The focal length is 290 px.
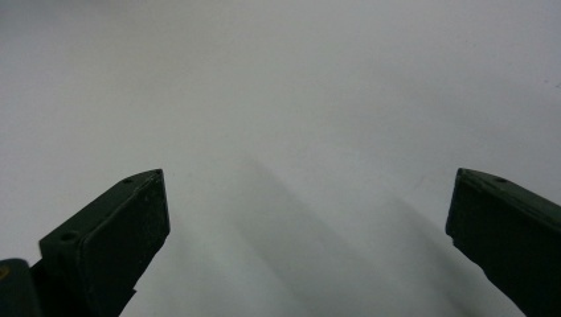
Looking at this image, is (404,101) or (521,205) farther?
(404,101)

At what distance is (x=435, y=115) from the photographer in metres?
0.137

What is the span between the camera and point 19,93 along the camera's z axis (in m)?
0.199

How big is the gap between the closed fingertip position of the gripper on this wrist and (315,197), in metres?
0.019

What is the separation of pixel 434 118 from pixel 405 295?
81 mm

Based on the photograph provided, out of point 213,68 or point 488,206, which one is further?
point 213,68

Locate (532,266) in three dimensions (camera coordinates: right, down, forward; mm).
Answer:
(55, 23, 62)

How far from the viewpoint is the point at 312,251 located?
0.381 feet

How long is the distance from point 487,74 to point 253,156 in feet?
0.407

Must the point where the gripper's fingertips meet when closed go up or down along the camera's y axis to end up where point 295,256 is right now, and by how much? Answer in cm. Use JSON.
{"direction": "down", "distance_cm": 3.3}

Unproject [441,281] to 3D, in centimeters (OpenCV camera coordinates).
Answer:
(5.9, 4.5, 10.4)

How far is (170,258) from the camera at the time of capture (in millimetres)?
124

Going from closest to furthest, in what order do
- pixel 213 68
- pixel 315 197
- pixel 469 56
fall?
pixel 315 197
pixel 469 56
pixel 213 68

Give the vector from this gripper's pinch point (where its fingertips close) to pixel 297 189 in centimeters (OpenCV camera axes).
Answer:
(-0.1, 0.8, 1.8)

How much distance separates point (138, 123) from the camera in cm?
16.6

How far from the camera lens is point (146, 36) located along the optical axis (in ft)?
0.674

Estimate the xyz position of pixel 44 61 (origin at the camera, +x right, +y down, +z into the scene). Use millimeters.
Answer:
(-175, -72, 212)

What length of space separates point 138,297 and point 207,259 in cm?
3.2

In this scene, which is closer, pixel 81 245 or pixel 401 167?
pixel 81 245

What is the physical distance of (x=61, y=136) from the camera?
17.1 centimetres

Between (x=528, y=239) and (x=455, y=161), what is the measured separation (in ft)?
0.224

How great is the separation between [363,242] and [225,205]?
6.2 cm

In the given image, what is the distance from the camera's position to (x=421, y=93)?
14.4 cm

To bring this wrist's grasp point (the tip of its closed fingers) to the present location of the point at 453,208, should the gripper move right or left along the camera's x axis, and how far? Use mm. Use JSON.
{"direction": "right", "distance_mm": 41}

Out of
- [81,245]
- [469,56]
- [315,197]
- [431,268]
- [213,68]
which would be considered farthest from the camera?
[213,68]

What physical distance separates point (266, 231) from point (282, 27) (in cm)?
13.2

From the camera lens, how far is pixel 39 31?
0.234m
